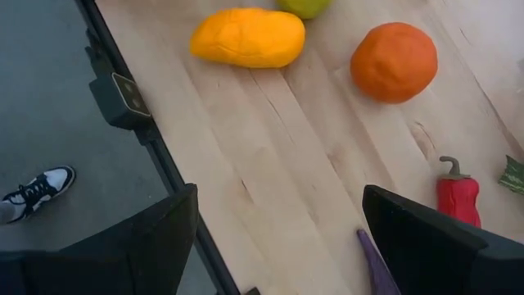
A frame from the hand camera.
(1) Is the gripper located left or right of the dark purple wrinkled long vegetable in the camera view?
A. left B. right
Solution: A
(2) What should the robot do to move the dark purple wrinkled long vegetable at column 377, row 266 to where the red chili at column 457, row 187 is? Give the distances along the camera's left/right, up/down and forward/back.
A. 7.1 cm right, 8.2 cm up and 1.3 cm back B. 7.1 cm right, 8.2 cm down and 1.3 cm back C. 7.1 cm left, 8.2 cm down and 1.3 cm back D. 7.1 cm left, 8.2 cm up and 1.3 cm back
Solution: A
